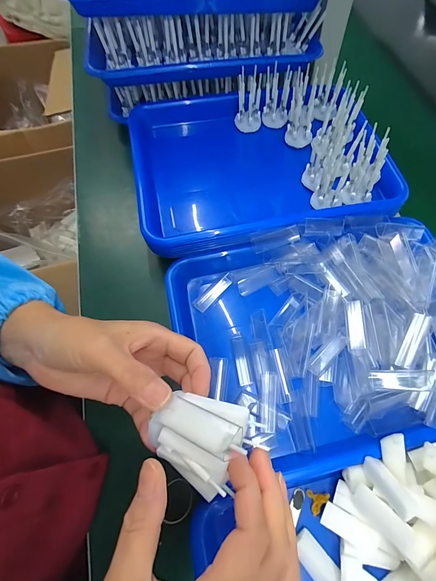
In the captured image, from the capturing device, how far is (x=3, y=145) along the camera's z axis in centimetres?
79.1

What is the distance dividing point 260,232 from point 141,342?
0.188 m

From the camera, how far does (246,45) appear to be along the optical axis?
434 mm

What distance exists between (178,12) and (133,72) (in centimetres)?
8.8

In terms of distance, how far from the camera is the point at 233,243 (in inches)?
13.85

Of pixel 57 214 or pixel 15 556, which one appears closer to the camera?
pixel 15 556

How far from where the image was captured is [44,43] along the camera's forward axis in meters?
0.967

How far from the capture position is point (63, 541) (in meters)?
0.233

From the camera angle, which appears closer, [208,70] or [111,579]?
[111,579]

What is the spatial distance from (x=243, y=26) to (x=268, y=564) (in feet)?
1.945

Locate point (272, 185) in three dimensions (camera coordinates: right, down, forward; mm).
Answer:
(97, -178, 494)

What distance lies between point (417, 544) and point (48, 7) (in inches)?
59.39

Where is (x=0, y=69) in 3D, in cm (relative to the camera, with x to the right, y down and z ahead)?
(-68.5, -70.7, 103.9)

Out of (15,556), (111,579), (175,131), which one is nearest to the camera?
(111,579)

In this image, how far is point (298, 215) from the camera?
1.100 feet

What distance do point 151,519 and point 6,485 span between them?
103 millimetres

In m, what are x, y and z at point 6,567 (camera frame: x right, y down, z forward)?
(-0.128, 0.170, 0.187)

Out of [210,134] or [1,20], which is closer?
[210,134]

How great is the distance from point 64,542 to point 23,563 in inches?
1.68

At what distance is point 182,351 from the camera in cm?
24.8

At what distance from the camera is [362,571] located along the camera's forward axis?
219mm

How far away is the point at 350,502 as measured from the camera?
23.6cm

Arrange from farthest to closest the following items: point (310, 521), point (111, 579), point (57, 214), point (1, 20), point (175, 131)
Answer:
point (1, 20) > point (57, 214) > point (175, 131) > point (310, 521) > point (111, 579)
